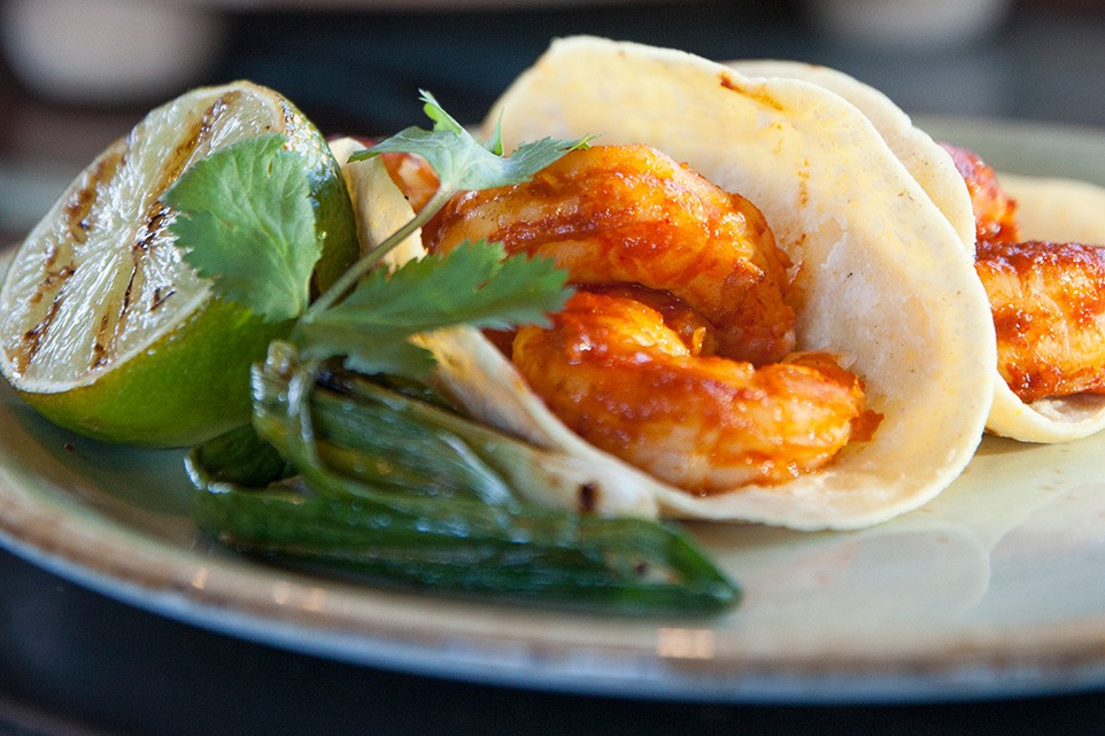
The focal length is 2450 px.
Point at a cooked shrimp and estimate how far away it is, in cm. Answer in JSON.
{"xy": [643, 239], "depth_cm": 31.4}
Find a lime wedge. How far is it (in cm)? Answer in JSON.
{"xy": [138, 286], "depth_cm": 31.9}
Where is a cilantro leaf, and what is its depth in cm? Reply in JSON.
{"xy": [431, 305], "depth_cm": 29.5}
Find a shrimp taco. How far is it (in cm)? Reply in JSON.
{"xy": [727, 292], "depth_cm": 32.0}
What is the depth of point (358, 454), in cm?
29.3
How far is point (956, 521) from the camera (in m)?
0.300
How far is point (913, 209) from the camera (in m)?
0.321
